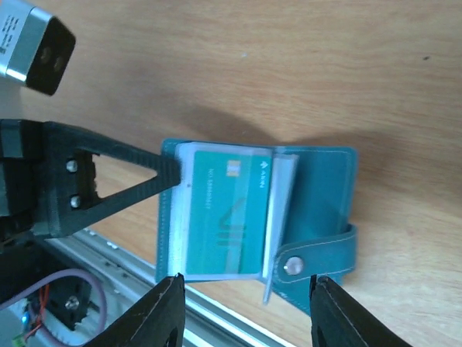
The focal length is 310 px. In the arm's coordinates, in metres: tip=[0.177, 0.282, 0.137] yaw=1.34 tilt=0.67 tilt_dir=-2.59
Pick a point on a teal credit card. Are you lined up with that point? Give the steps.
Teal credit card: at (229, 185)
Going straight down, the gripper lands at: (315, 249)
Offset right in the picture ~ -0.066 m
Offset up in the picture ~ 0.033 m
Picture right, in the arm's axes = (cos(yaw), sin(yaw)) = (cos(1.34), sin(1.34)) = (0.229, 0.973)
Picture up, in the arm's axes = (-sin(yaw), cos(yaw)) = (-0.973, 0.229)
Move = offset right * picture right + offset up * picture up = -0.066 * (0.229, 0.973) + 0.033 * (-0.973, 0.229) = (-0.047, -0.057) m
Goal = tip + move = (0.177, 0.282) + (-0.047, -0.057) = (0.130, 0.225) m
Length of the move = sqrt((-0.047)**2 + (-0.057)**2) = 0.074 m
Lined up (within 0.02 m)? 0.074 >= 0.02, so no
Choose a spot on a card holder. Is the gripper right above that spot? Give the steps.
Card holder: at (320, 238)
Going straight down, the gripper lands at: (315, 249)
Offset right in the picture ~ 0.002 m
Offset up in the picture ~ 0.006 m
Picture right, in the arm's axes = (cos(yaw), sin(yaw)) = (cos(1.34), sin(1.34)) = (0.229, 0.973)
Picture up, in the arm's axes = (-sin(yaw), cos(yaw)) = (-0.973, 0.229)
Move = offset right * picture right + offset up * picture up = 0.002 * (0.229, 0.973) + 0.006 * (-0.973, 0.229) = (-0.005, 0.003) m
Goal = tip + move = (0.177, 0.282) + (-0.005, 0.003) = (0.172, 0.285) m
Length of the move = sqrt((-0.005)**2 + 0.003**2) = 0.006 m
Lined up (within 0.02 m)? 0.006 < 0.02, so yes
